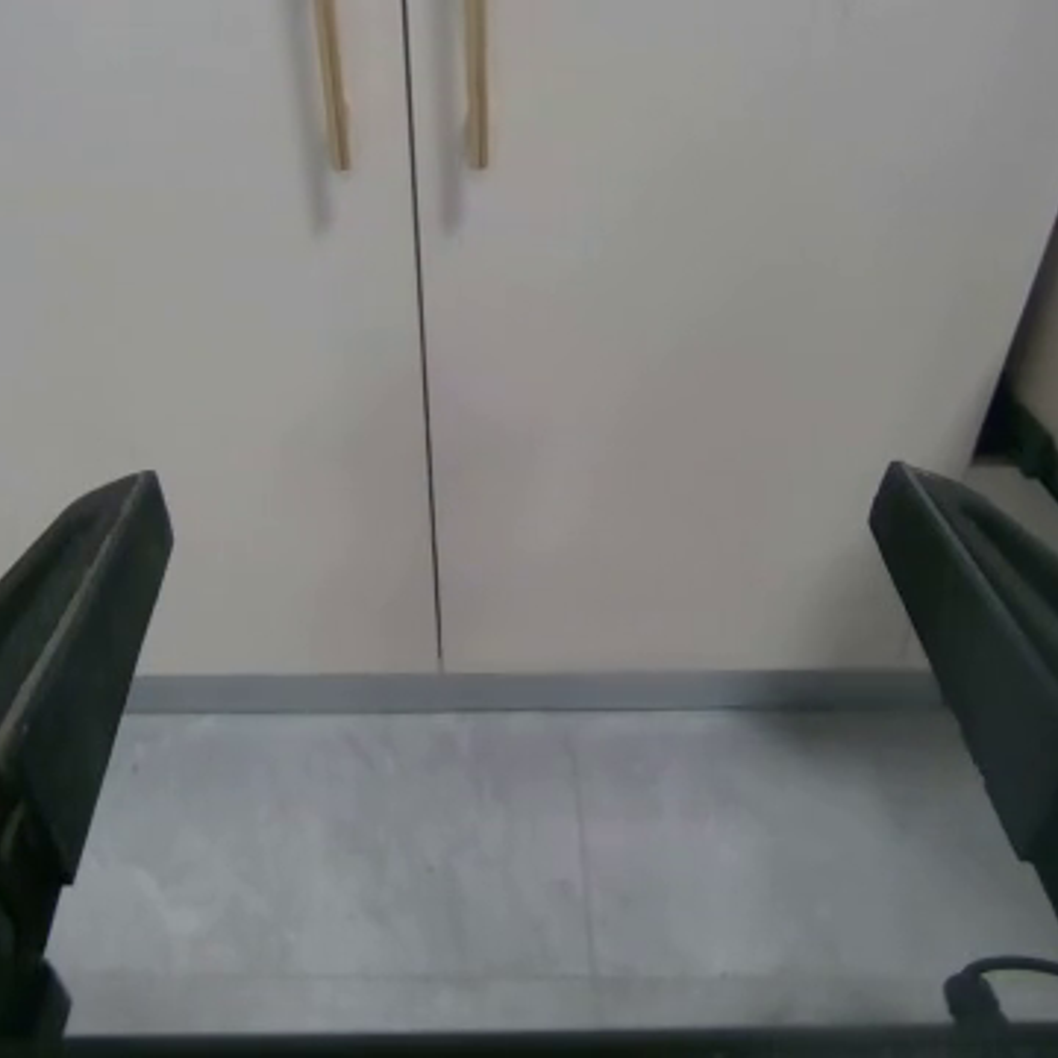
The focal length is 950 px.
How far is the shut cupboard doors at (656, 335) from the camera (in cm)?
67.1
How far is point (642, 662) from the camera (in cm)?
87.8
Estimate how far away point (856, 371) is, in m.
0.682
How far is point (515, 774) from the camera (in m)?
0.913
